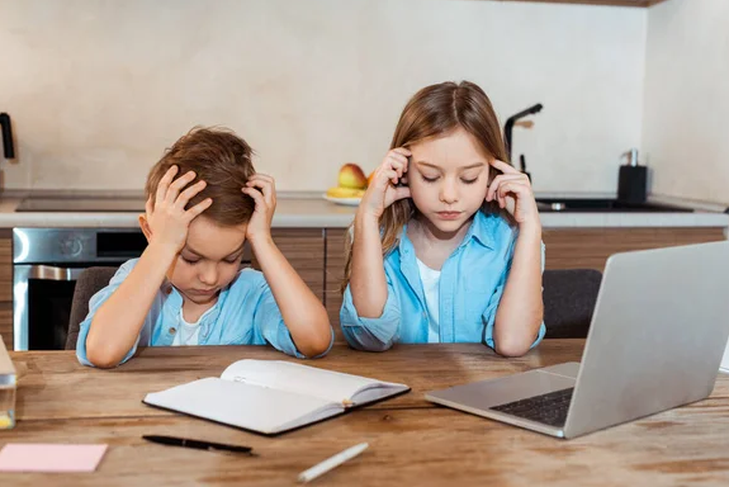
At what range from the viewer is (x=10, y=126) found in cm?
298

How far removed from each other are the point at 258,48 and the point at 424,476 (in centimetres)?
237

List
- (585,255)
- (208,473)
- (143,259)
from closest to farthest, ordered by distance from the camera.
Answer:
1. (208,473)
2. (143,259)
3. (585,255)

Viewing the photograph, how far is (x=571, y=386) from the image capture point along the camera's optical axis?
1318 millimetres

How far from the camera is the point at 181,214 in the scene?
57.0 inches

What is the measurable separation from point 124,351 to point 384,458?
536 mm

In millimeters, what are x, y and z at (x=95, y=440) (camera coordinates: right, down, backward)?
(-303, 222, -1058)

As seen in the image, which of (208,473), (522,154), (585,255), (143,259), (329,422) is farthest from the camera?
(522,154)

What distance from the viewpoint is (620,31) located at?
3378 millimetres

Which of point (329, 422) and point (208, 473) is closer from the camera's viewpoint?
point (208, 473)

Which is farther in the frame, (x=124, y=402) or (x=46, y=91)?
(x=46, y=91)

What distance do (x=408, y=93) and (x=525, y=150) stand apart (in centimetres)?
47

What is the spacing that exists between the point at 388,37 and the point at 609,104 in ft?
2.79

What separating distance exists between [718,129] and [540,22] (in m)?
0.75

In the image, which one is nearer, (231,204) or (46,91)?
(231,204)

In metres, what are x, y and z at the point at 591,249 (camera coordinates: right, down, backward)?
(0.69, 0.02, -2.84)

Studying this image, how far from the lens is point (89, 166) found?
3069 mm

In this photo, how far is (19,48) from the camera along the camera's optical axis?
299 centimetres

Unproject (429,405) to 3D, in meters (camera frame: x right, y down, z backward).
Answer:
(0.08, 0.21, -1.23)

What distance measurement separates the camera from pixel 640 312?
1093 millimetres

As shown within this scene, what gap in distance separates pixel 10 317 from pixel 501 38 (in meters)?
1.86

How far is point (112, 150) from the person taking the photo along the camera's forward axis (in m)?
3.08

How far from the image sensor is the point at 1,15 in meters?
2.97
